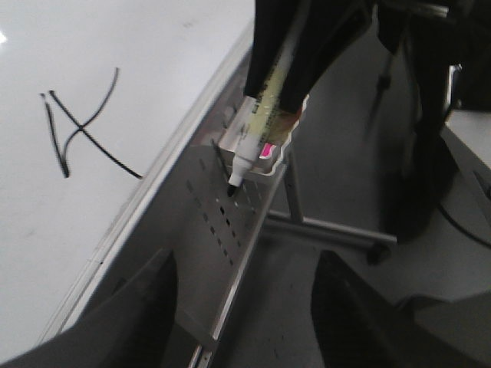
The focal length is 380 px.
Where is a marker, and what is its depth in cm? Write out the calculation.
Location: (265, 110)
Endpoints: (259, 95), (279, 103)
Size in the image = √((279 − 259)² + (103 − 95)²) = 22 px
Actual size ≈ 1.2 cm
Depth = focal length × actual size ÷ size in the image = 380 × 1.2 ÷ 22 = 20.7 cm
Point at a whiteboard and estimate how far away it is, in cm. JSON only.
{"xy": [65, 47], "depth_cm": 35.6}
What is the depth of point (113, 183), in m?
0.339
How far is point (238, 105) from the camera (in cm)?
61.1
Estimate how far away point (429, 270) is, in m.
1.104
